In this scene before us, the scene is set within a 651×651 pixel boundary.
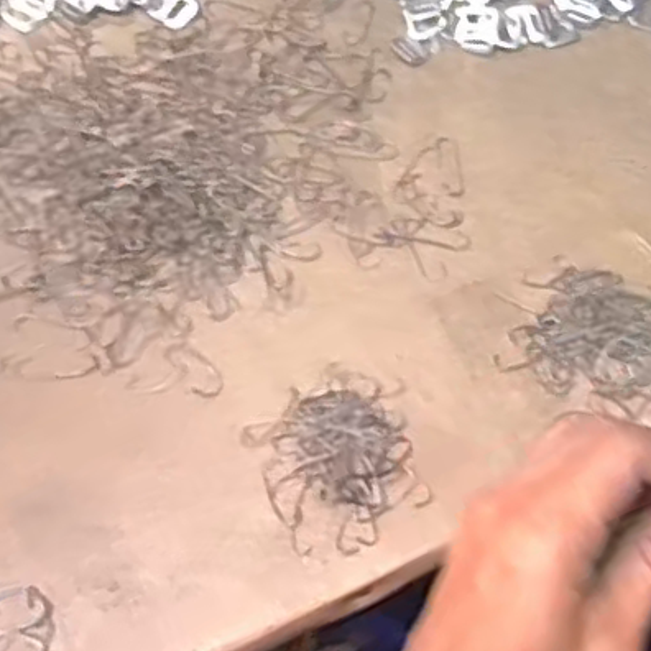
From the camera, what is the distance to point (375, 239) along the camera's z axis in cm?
56.8

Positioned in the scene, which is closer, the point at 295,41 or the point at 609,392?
the point at 609,392

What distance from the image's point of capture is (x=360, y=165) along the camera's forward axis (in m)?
0.584

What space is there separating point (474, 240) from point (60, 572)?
280 millimetres

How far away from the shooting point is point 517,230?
1.849 ft

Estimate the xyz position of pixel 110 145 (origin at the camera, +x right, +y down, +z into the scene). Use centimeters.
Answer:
(-13.2, -11.3, 59.4)

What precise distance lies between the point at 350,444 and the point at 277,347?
7.1 cm

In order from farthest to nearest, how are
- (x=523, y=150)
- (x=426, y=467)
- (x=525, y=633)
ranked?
1. (x=523, y=150)
2. (x=426, y=467)
3. (x=525, y=633)

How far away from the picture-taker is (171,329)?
0.555 meters

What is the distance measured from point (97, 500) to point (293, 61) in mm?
293

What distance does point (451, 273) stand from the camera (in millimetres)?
555

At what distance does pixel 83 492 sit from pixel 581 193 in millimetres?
328

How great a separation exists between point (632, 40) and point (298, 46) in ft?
0.737

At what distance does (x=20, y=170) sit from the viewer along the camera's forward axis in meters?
0.596

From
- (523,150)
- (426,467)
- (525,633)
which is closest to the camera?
(525,633)

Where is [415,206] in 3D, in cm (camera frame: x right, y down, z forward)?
(5.4, -7.3, 57.2)

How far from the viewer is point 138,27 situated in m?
0.632

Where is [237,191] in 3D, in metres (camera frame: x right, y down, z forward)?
(-0.053, -0.082, 0.581)

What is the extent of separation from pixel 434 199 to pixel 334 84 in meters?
0.107

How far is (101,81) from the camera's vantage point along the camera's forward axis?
0.617 metres

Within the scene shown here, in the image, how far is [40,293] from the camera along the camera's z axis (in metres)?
0.566

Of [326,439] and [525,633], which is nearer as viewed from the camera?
[525,633]
